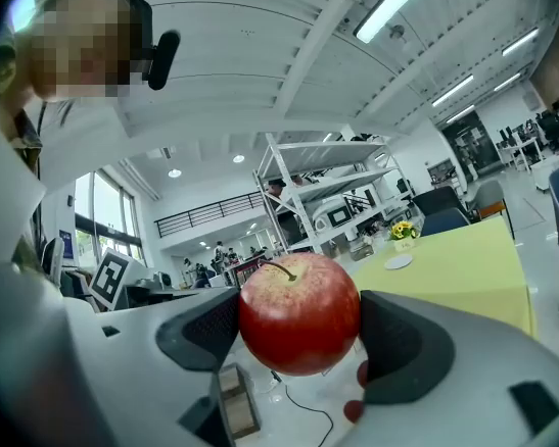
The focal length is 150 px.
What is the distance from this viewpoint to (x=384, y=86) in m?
1.818

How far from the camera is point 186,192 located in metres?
6.530

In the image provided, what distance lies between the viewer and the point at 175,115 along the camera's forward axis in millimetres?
1485

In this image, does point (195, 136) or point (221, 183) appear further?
point (221, 183)

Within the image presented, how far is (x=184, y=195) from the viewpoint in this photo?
6.503 metres

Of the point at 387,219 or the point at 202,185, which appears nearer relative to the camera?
the point at 387,219

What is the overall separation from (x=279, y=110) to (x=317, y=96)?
2.305ft

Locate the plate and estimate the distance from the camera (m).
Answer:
[399, 261], 0.670 m

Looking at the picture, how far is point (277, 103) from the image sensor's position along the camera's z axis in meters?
1.829

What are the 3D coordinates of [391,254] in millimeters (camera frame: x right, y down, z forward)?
(704, 206, 821)

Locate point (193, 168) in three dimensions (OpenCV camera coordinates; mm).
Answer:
(-3808, -2347, 6200)

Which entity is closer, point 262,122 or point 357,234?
point 262,122

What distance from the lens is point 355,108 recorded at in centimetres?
242.1

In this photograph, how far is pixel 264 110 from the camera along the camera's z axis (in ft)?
6.143

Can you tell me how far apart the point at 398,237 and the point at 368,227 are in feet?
5.971

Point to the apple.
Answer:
(298, 307)

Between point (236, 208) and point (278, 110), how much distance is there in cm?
558.4

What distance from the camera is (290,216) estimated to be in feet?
6.710

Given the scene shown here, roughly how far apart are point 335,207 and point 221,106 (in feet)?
6.249
